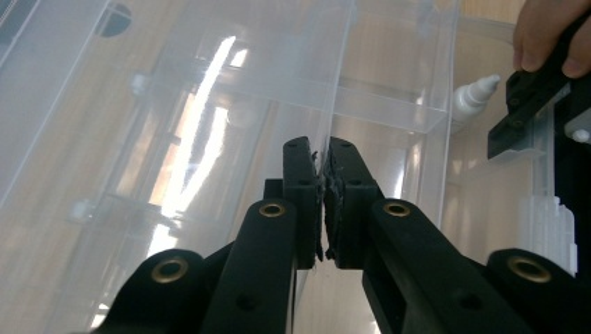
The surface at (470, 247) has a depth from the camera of 28.6 centimetres.
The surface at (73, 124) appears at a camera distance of 31.6 centimetres.
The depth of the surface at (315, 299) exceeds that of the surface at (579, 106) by 10.5 centimetres.
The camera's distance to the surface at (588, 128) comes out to 16.2 centimetres.
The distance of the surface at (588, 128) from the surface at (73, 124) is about 42.2 centimetres.
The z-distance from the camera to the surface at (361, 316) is 26.9 centimetres.
